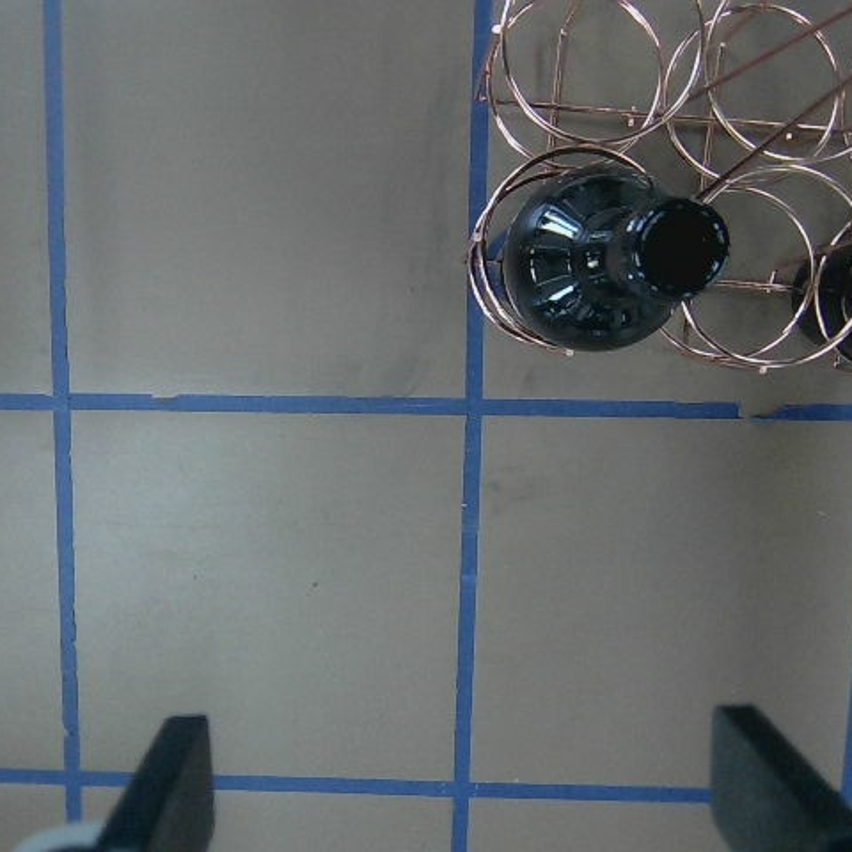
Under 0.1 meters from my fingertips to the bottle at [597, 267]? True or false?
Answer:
false
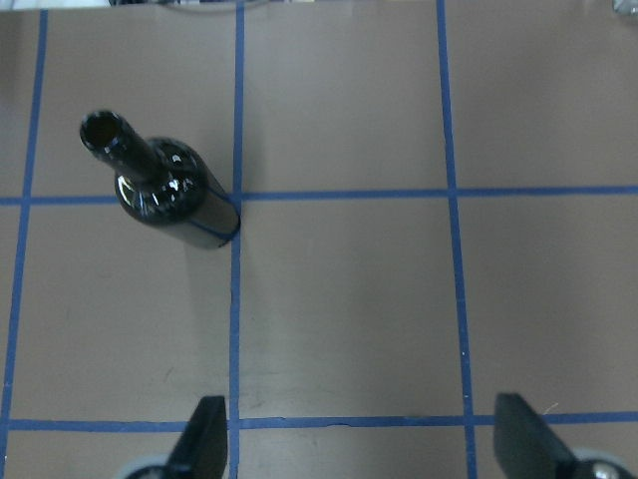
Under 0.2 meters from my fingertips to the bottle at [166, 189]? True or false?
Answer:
false
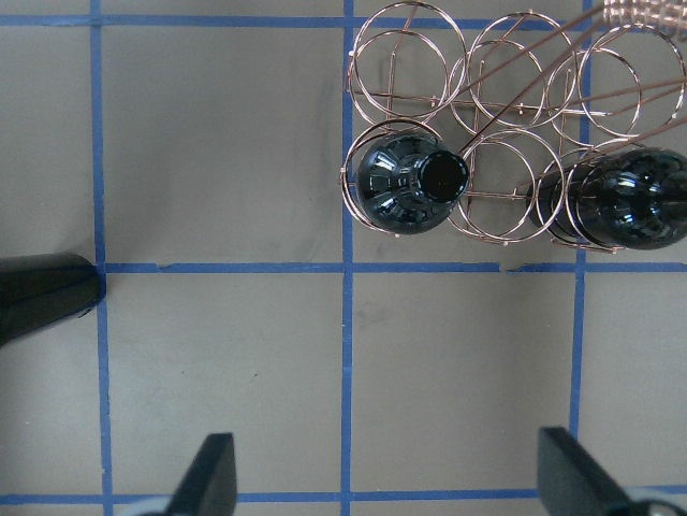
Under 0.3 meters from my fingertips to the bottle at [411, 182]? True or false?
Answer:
true
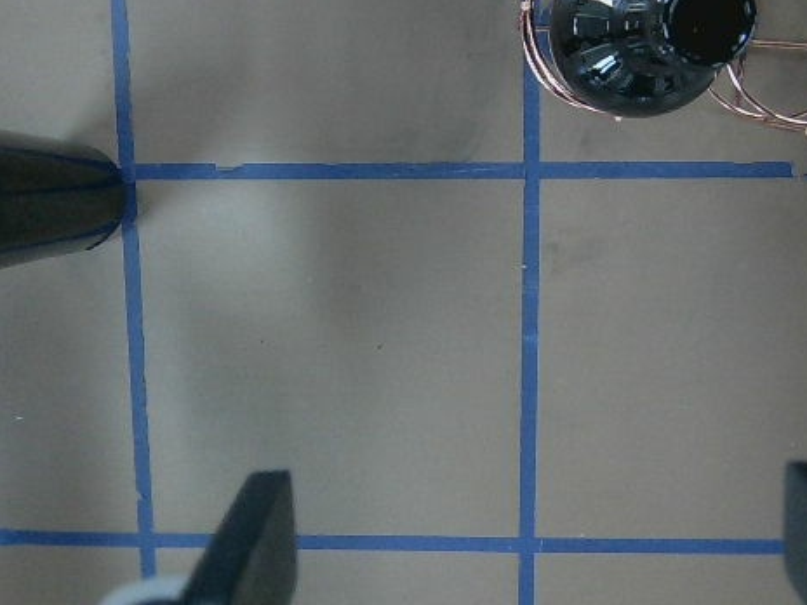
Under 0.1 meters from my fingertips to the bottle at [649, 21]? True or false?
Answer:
false
